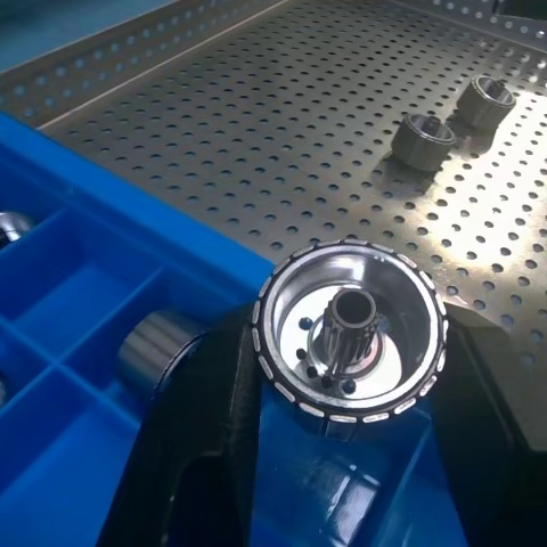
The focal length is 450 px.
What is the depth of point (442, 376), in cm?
8.8
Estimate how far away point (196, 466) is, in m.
0.063
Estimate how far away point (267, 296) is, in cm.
9.3
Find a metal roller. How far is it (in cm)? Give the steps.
Position in the image: (351, 324)
Edges: (263, 371), (435, 293)
Span in the image = sqrt((435 - 263)^2 + (371 - 293)^2) = 189 px
True span: about 3.8 cm
Depth = focal length * true span / span in the image = 450 * 3.8 / 189 = 9.0 cm
